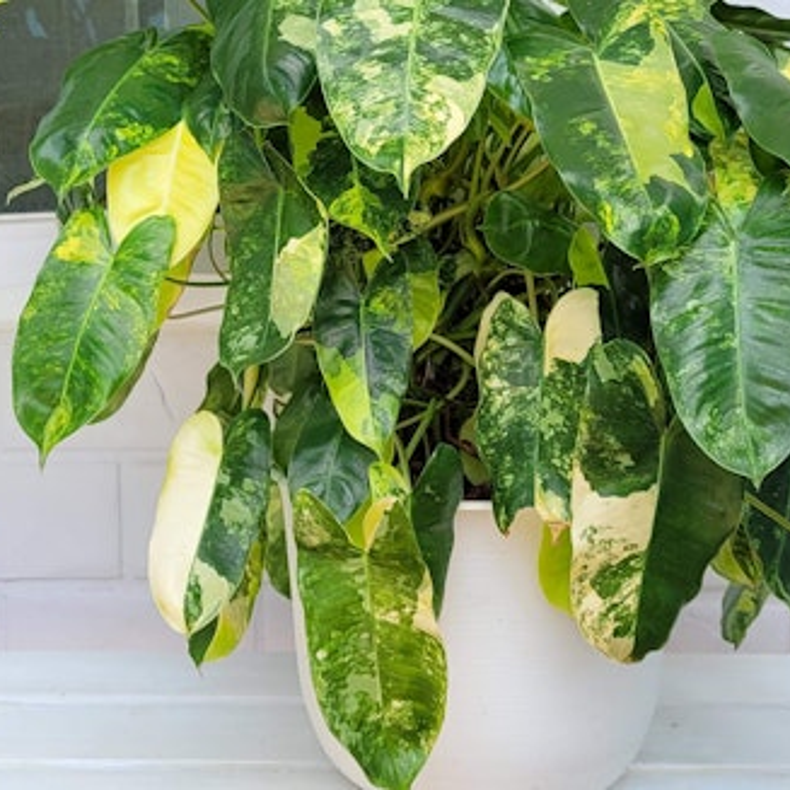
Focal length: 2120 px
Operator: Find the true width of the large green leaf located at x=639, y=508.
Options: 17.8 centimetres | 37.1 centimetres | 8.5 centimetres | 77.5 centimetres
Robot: 8.5 centimetres
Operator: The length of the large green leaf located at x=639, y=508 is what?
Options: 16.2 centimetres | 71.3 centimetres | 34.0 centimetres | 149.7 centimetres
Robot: 16.2 centimetres
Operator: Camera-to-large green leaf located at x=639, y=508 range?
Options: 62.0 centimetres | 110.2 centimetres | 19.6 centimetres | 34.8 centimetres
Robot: 110.2 centimetres
